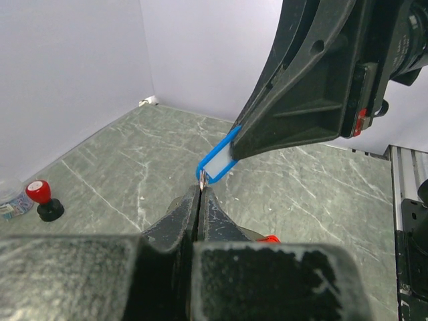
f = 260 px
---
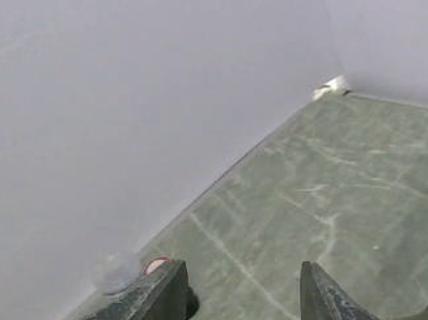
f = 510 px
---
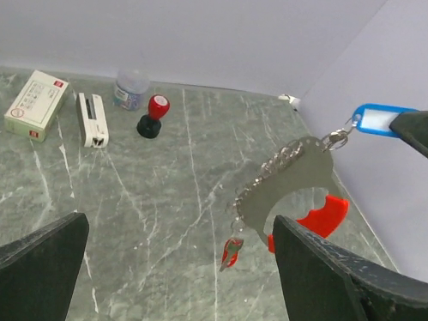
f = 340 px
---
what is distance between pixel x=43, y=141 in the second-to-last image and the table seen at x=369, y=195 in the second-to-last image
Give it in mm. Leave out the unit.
397
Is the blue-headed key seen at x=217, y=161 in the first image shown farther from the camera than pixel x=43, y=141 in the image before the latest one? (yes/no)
no
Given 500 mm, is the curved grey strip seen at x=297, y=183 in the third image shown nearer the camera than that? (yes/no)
yes
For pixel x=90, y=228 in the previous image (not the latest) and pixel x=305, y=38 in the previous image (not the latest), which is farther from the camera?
pixel x=305, y=38 in the previous image (not the latest)
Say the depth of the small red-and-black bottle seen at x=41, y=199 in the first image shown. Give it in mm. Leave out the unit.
453
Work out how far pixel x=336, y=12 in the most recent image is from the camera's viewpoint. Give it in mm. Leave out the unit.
757
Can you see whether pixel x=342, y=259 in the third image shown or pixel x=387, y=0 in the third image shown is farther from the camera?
pixel x=387, y=0 in the third image shown
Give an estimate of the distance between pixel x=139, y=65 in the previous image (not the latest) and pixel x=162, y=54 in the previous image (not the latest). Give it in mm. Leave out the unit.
37
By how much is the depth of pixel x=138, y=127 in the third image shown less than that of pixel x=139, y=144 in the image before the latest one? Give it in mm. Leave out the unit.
100
